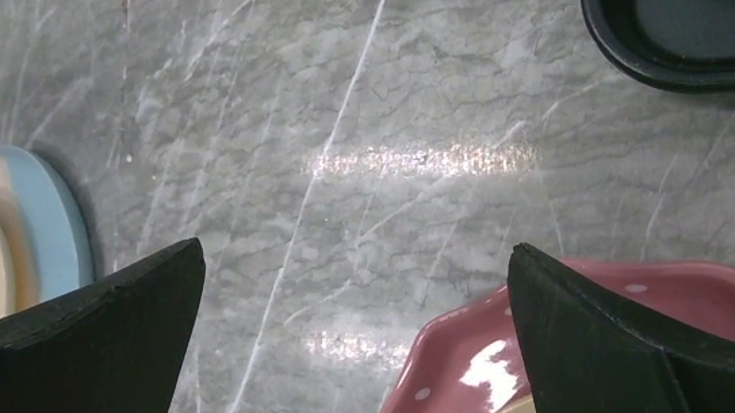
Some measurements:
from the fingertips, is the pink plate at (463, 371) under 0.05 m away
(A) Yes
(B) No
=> B
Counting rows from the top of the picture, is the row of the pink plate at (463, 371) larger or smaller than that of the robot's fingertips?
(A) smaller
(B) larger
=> B
